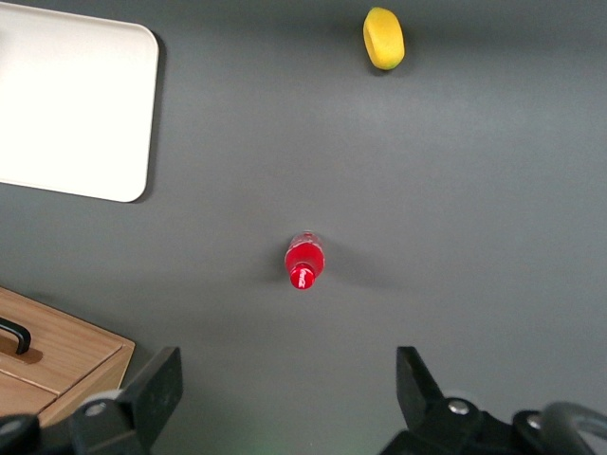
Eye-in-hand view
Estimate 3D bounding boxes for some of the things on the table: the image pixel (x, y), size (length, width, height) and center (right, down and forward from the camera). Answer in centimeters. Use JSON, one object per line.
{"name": "red bottle", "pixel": [304, 257], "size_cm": [4.7, 4.2, 17.7], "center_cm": [0.3, 3.6, 49.4]}

